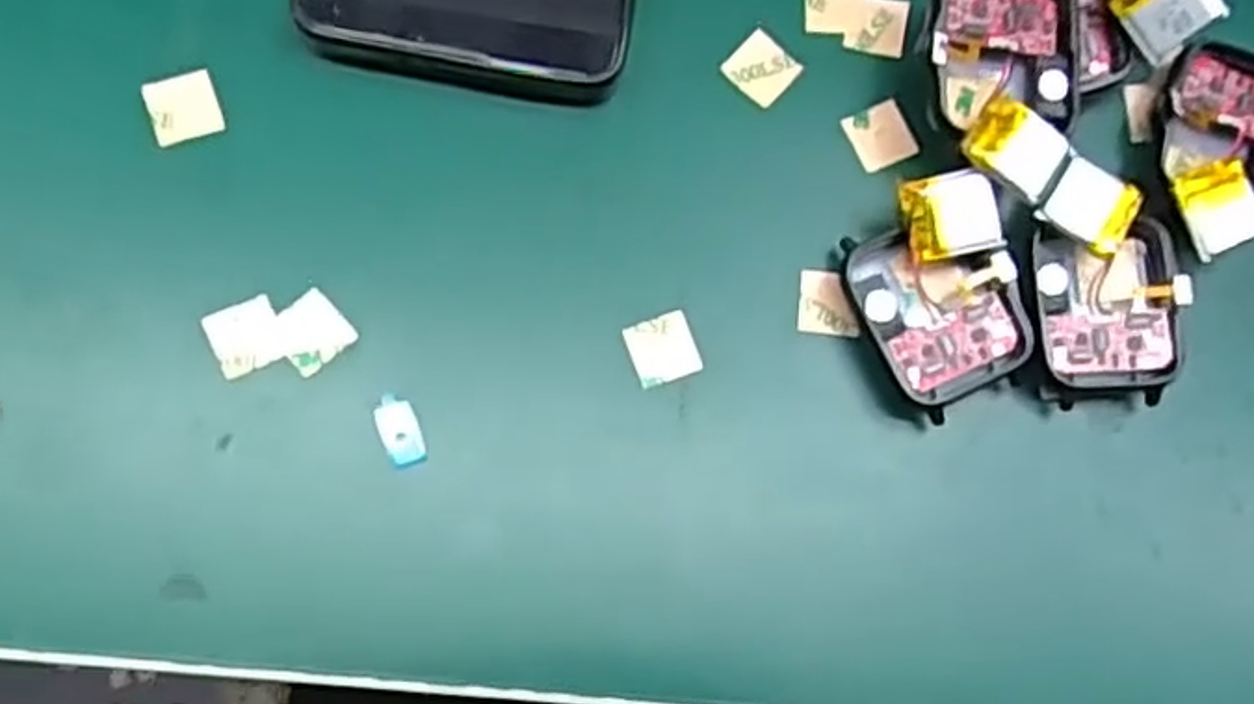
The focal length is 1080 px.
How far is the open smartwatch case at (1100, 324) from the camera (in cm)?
26.5
